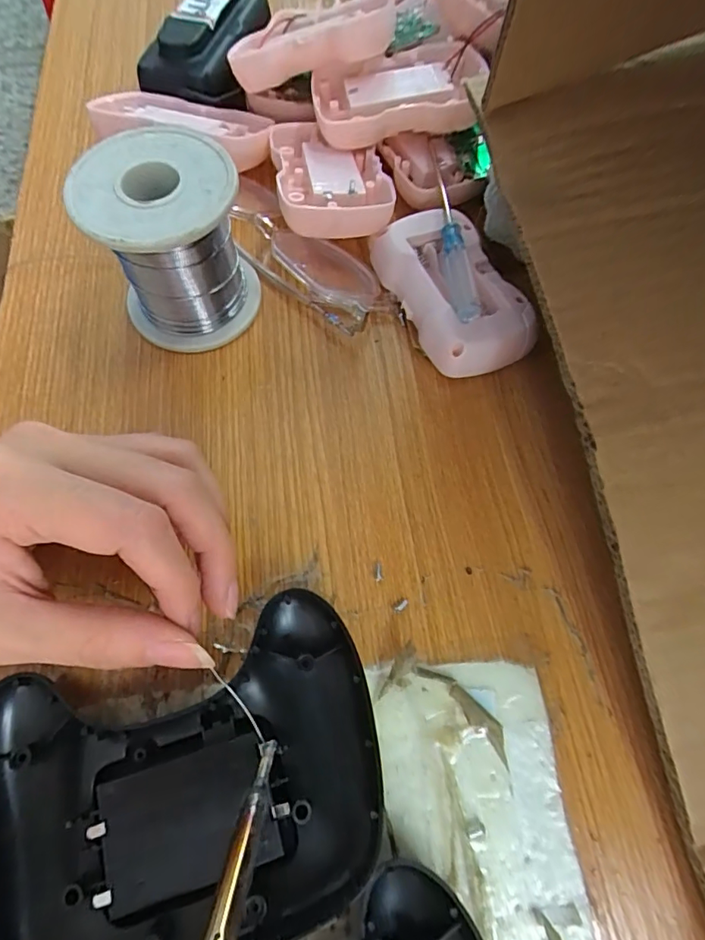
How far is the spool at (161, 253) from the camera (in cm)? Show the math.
Opposite edges: (169, 126), (169, 351)
Real size across the view ≈ 9.7 cm
Size in the image = 351 − 126 = 225 px
Focal length ≈ 490 px
Depth = focal length × real size ÷ size in the image = 490 × 9.7 ÷ 225 = 21.1 cm
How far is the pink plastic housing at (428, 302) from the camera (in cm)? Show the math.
Opposite edges: (408, 216), (501, 368)
Real size across the view ≈ 8.5 cm
Size in the image = √((501 − 408)² + (368 − 216)²) = 178 px
Depth = focal length × real size ÷ size in the image = 490 × 8.5 ÷ 178 = 23.4 cm
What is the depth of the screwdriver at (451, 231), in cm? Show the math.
Opposite edges: (430, 147), (475, 319)
Real size across the view ≈ 8.3 cm
Size in the image = √((475 − 430)² + (319 − 147)²) = 178 px
Depth = focal length × real size ÷ size in the image = 490 × 8.3 ÷ 178 = 22.8 cm
